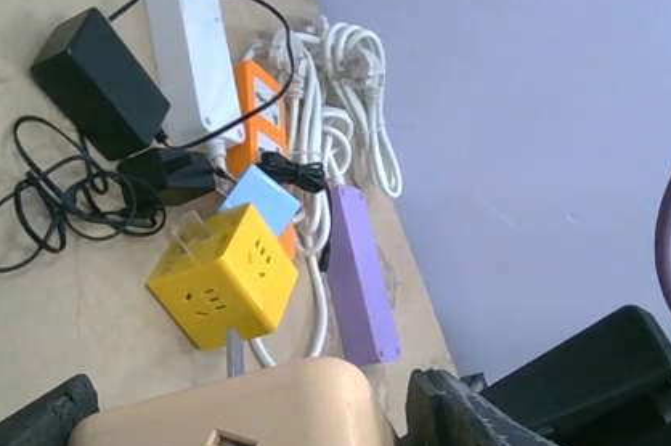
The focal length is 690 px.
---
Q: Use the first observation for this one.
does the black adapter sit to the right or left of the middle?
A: Left
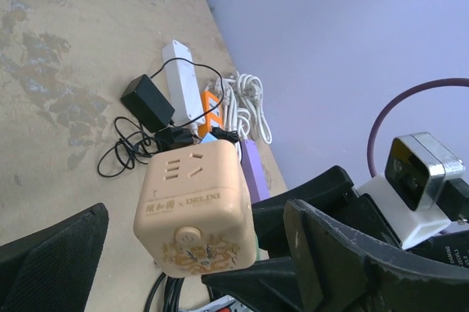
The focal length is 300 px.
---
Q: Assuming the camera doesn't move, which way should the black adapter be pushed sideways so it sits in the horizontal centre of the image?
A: Right
